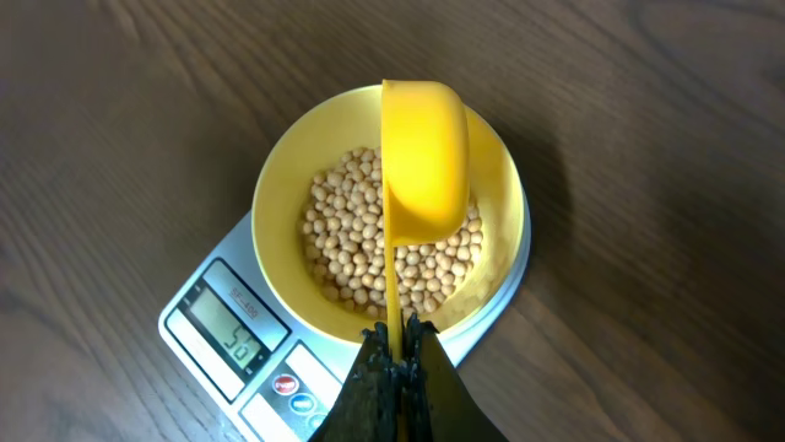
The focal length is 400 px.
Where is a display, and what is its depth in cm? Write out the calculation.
Position in the image: (216, 318)
Edges: (198, 297), (252, 358)
Apparent size = sqrt((252 - 198)^2 + (358 - 297)^2) = 81 px
Actual size ≈ 5.0 cm
Depth = focal length * actual size / apparent size = 400 * 5.0 / 81 = 24.7 cm
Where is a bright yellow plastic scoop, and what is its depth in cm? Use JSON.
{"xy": [423, 117], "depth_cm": 12.5}
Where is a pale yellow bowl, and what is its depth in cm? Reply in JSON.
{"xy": [336, 128], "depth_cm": 20.3}
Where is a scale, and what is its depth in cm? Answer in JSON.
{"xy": [271, 367], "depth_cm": 22.4}
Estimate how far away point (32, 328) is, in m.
0.27
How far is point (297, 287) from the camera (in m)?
0.18
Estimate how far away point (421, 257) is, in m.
0.20
